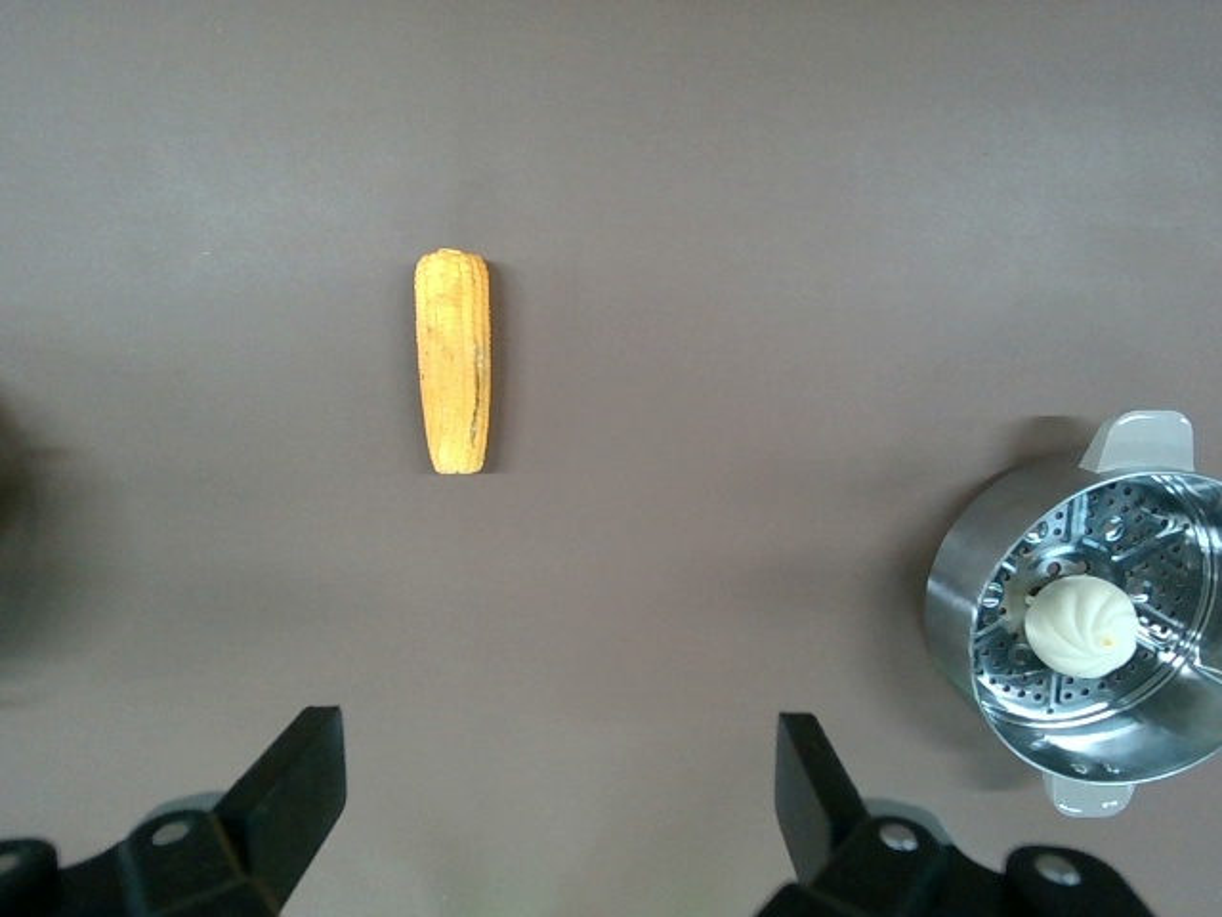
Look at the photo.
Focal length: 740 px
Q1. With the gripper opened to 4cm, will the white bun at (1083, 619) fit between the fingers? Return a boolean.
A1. False

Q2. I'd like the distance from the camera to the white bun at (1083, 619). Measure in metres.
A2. It's about 0.536m away.

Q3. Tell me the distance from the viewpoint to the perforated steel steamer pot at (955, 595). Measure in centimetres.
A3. 52.8cm.

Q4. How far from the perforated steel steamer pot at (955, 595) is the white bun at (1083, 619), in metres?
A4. I get 0.101m.

